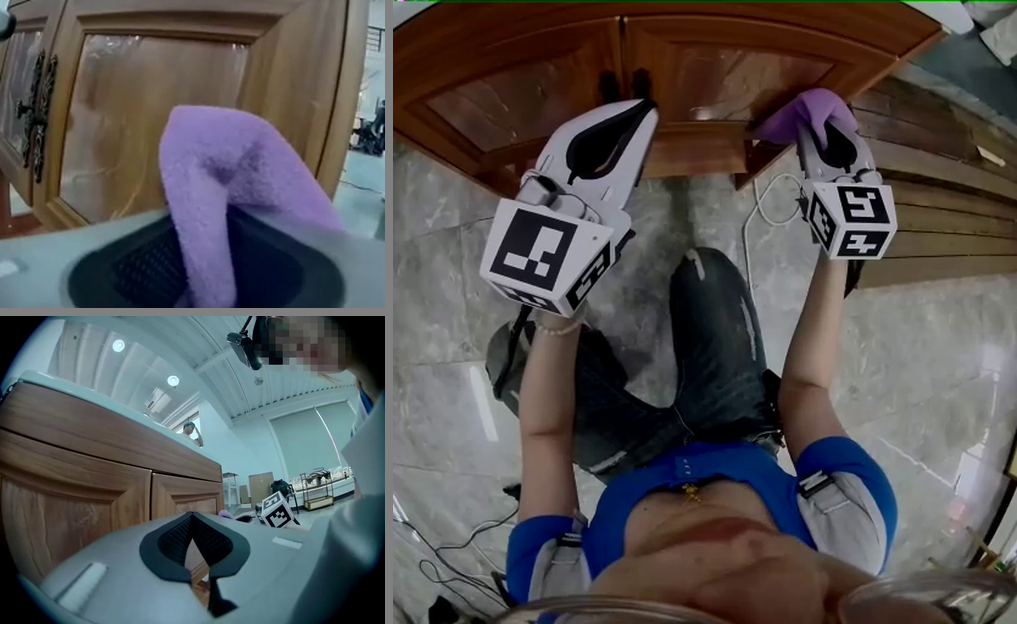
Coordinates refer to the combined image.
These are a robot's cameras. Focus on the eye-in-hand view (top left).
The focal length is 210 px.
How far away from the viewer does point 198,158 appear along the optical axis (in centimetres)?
9.3

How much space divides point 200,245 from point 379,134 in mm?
4949

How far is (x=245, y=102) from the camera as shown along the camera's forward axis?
0.356ft

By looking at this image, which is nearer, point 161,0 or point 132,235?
point 132,235

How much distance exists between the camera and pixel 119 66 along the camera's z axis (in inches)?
6.05

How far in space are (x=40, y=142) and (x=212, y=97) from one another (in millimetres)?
203

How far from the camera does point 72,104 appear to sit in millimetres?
189

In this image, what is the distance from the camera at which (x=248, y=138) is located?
95 mm

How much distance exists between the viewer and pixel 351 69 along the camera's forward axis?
79 mm

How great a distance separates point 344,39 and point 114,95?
163 mm

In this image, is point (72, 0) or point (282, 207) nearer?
point (282, 207)

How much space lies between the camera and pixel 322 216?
8.9 cm

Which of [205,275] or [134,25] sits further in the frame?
[134,25]

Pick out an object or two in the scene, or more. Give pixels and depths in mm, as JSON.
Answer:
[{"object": "purple cloth", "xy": [231, 173], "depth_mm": 98}]

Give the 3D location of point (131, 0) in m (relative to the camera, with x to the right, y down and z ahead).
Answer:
(-0.053, -0.119, 0.134)

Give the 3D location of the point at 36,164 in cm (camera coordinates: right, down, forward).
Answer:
(-17.9, 2.0, 21.6)

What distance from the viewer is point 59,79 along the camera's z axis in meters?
0.188

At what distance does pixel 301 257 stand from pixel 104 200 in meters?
0.162
